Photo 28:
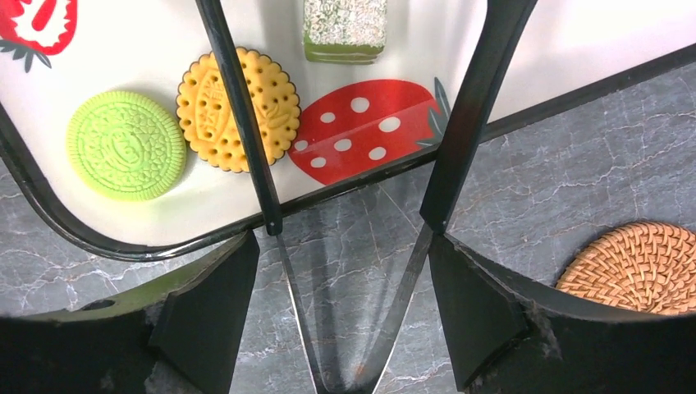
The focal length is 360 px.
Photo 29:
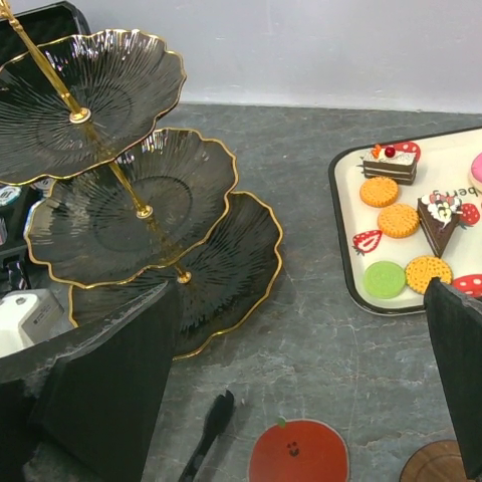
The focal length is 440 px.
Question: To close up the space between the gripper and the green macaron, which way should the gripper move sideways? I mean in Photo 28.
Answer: Left.

